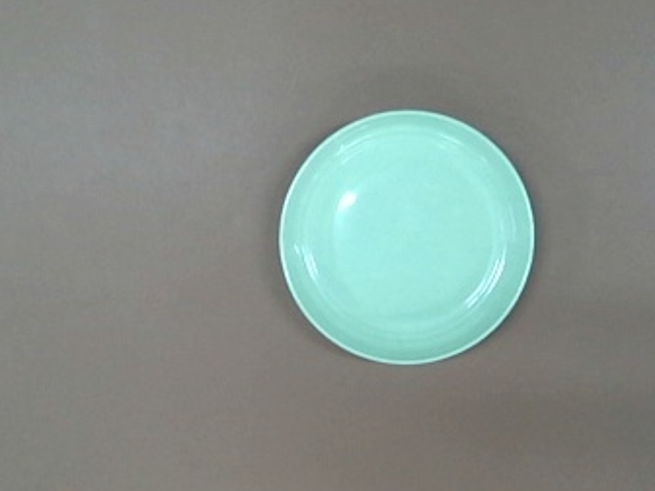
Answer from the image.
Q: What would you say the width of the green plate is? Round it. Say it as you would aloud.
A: twenty centimetres
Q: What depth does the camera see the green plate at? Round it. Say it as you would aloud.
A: sixty-two centimetres
